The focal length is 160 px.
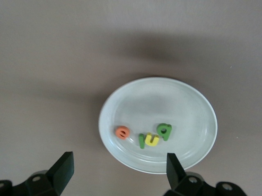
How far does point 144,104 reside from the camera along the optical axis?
0.902ft

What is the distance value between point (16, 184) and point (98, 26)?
0.480 metres

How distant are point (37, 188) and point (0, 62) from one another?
0.939 ft

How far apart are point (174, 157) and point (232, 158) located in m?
0.235

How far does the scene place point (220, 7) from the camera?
8.08 inches

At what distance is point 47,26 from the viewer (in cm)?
24.6

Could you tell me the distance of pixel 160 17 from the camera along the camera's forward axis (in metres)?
0.220

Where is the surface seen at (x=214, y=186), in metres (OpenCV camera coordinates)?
(0.171, 0.182, 0.325)

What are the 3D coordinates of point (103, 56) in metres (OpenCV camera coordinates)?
(-0.046, -0.067, 0.254)

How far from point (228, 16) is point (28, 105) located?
37.4 cm

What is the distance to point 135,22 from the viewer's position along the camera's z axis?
227mm

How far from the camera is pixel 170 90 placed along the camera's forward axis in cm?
25.5

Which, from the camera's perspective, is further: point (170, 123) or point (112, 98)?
point (170, 123)

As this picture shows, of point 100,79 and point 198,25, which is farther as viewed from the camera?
point 100,79

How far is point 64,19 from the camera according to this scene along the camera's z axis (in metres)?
0.238

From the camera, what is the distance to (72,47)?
0.834 feet
